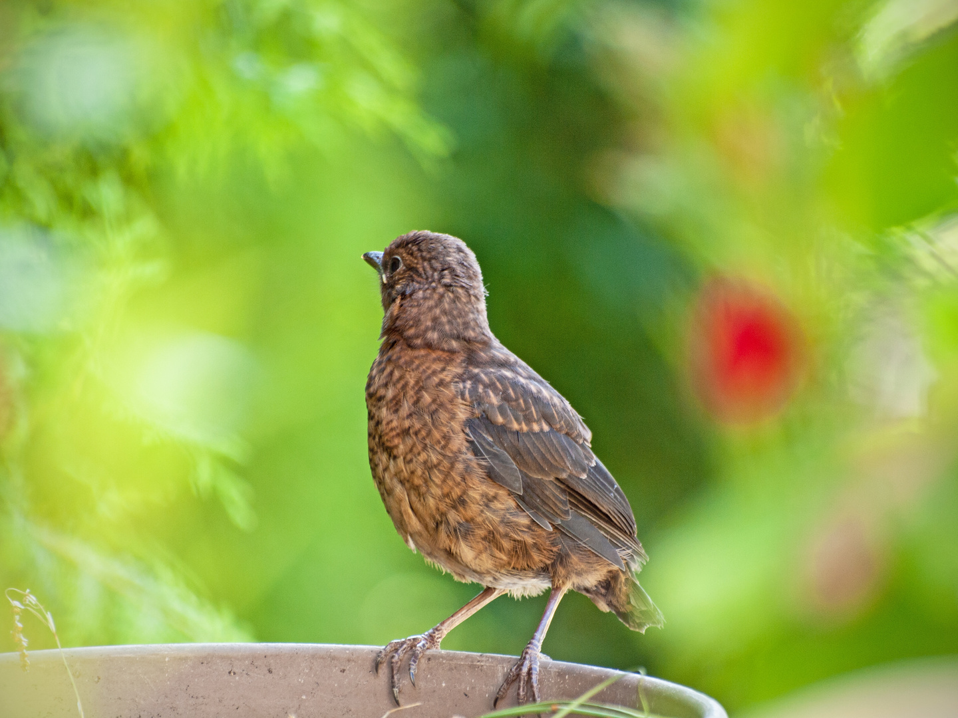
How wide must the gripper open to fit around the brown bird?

about 2.9 inches

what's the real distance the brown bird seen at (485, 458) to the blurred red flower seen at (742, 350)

about 3.8 inches

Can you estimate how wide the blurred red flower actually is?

about 1.9 inches

